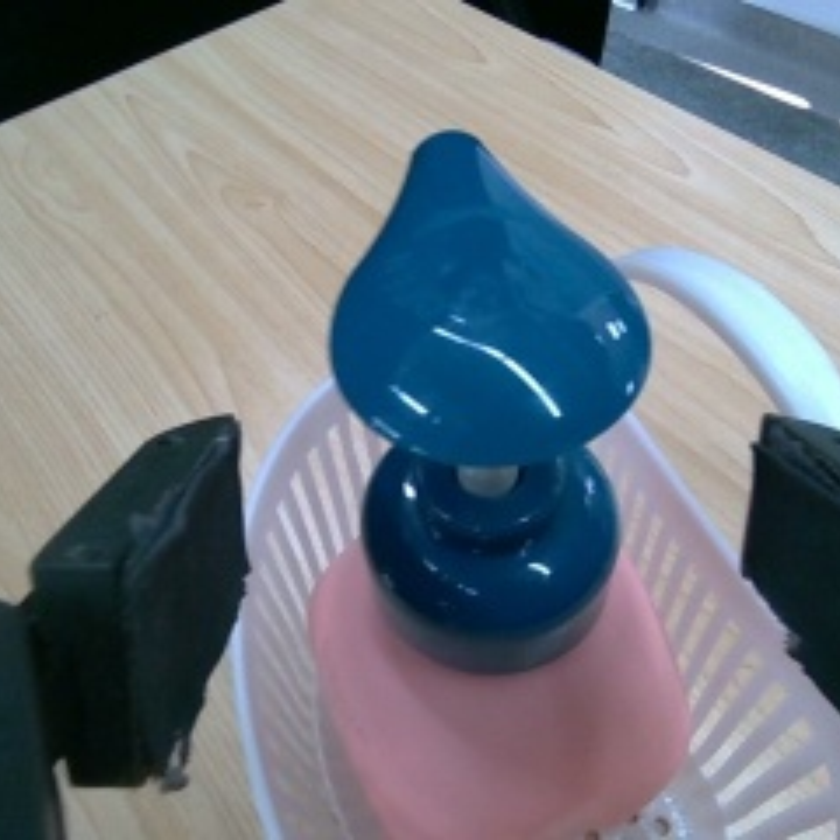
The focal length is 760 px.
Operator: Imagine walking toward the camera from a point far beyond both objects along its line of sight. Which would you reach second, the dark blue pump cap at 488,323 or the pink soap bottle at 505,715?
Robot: the dark blue pump cap
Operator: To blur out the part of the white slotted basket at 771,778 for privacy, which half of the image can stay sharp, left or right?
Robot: left
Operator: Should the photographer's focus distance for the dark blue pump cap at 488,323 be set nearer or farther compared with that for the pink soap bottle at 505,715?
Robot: nearer
